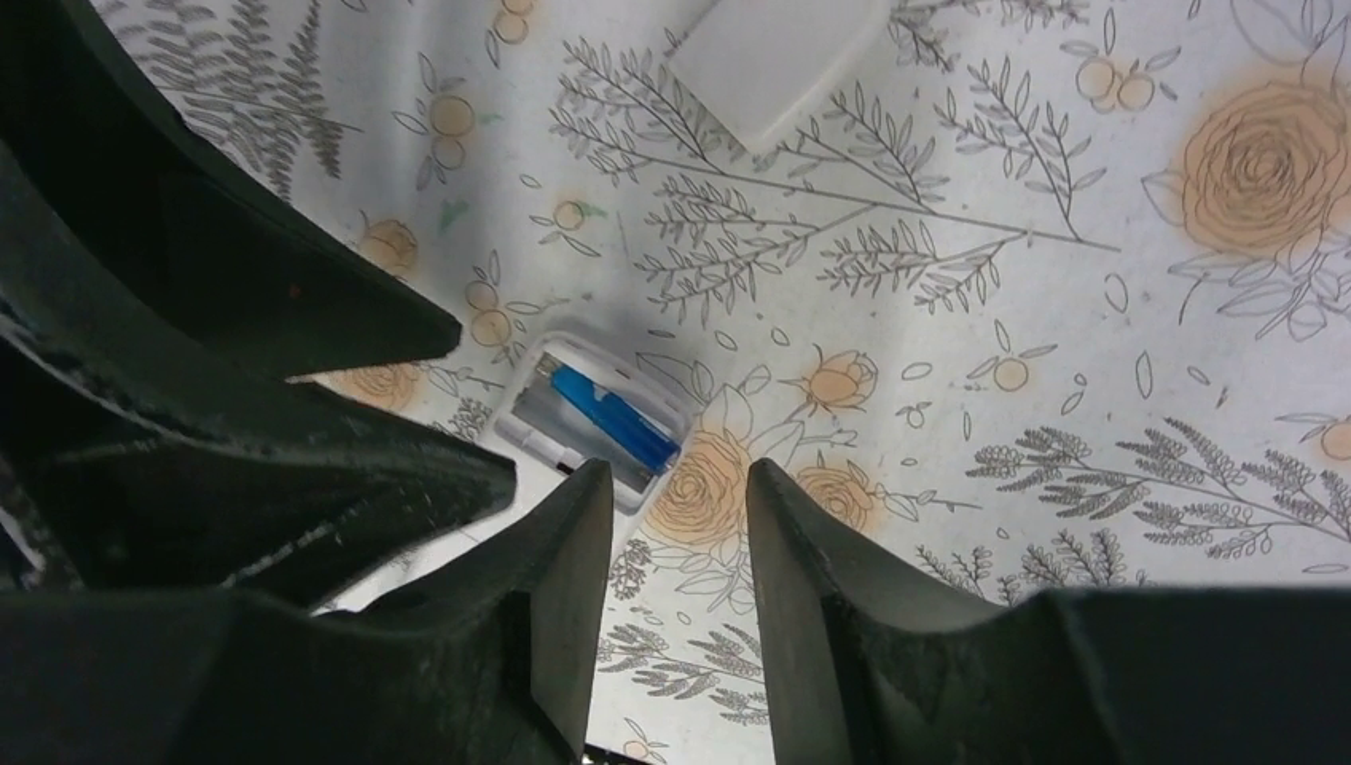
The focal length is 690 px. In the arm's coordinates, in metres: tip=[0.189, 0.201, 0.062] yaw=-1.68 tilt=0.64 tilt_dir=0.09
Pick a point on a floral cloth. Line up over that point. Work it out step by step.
Floral cloth: pixel (986, 306)
Going straight down, the gripper lands at: (710, 403)
Error right in the image ≈ 0.076 m
Error up in the image ≈ 0.029 m
Image right, in the arm's axes = (cos(yaw), sin(yaw)) = (cos(-1.68), sin(-1.68)) = (-0.109, -0.994)
Image up, in the arm's axes = (-sin(yaw), cos(yaw)) = (0.994, -0.109)
Move = error right · image right + error up · image up = 0.076 · (-0.109, -0.994) + 0.029 · (0.994, -0.109) = (0.021, -0.079) m
Target = tip + move = (0.189, 0.201) + (0.021, -0.079) = (0.210, 0.122) m
Distance to move = √(0.021² + (-0.079)²) = 0.082 m
Lined up before moving (within 0.02 m)? 0.082 ≥ 0.02, so no
